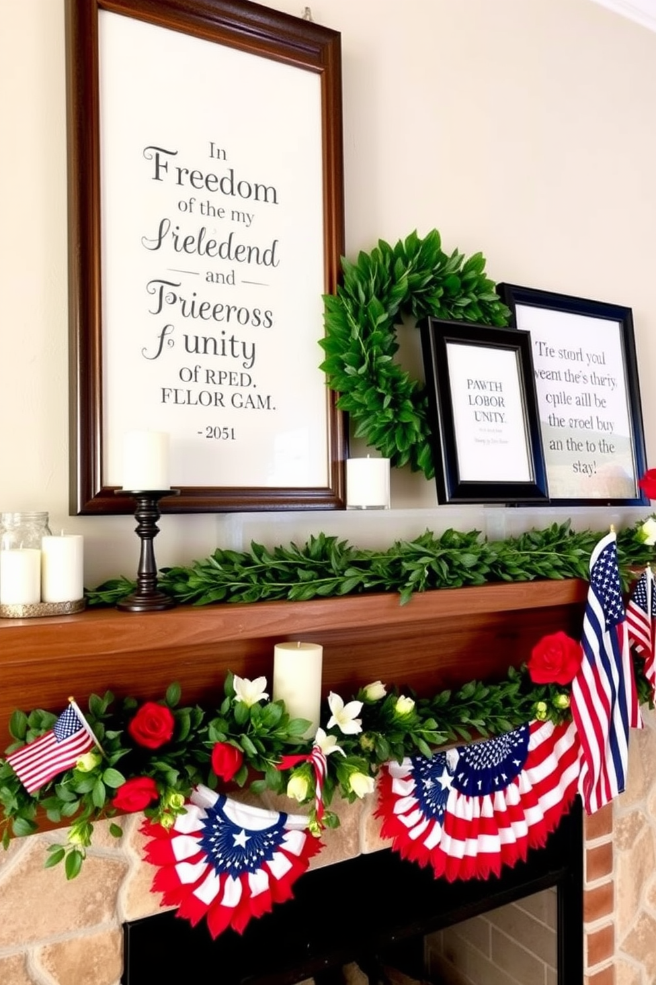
How much jaw opening does the white pillar candle at column 299, row 680 require? Round it. Don't use digits. Seven centimetres
If I set the black metal candlestick holder beside the small american flag at column 605, row 684, which one is bigger? The small american flag
I'm curious how long the white matted print in black frame at column 583, row 396 is. Round it. Don't use digits. Forty-six centimetres
How wide does the small american flag at column 605, row 684 measure? Round it. Don't use digits. Eleven centimetres
Is the green leafy wreath's width under 20 centimetres? (yes/no) No
From the image, estimate how long the white pillar candle at column 299, row 680 really is. Round it. Don't use digits. Fifteen centimetres
